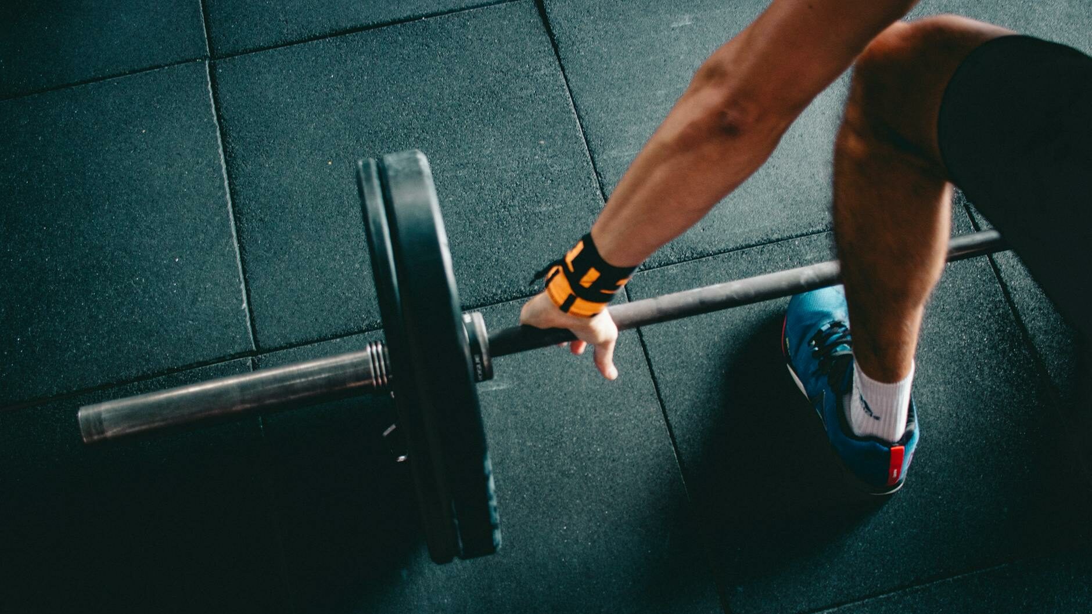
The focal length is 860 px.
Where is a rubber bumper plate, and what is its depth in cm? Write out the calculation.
Location: (429, 357)
Opposite edges: (390, 154), (469, 556)
Size in the image = √((469 − 390)² + (556 − 154)²) = 410 px
True size ≈ 38.1 cm
Depth = focal length × true size ÷ size in the image = 860 × 38.1 ÷ 410 = 79.9 cm
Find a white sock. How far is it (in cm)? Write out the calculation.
Location: (878, 406)
Opposite edges: (852, 392), (905, 422)
Size in the image = √((905 − 852)² + (422 − 392)²) = 61 px
True size ≈ 8.0 cm
Depth = focal length × true size ÷ size in the image = 860 × 8.0 ÷ 61 = 112.8 cm
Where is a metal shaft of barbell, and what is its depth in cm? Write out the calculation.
Location: (721, 296)
Opposite edges: (489, 343), (1001, 239)
Size in the image = √((1001 − 489)² + (343 − 239)²) = 522 px
True size ≈ 60.3 cm
Depth = focal length × true size ÷ size in the image = 860 × 60.3 ÷ 522 = 99.3 cm
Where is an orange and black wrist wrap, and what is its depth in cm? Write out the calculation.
Location: (583, 280)
Opposite edges: (532, 282), (636, 267)
Size in the image = √((636 − 532)² + (282 − 267)²) = 105 px
True size ≈ 10.9 cm
Depth = focal length × true size ÷ size in the image = 860 × 10.9 ÷ 105 = 89.3 cm
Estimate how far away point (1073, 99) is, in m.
0.819
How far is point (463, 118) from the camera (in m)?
1.466
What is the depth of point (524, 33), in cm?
152.8
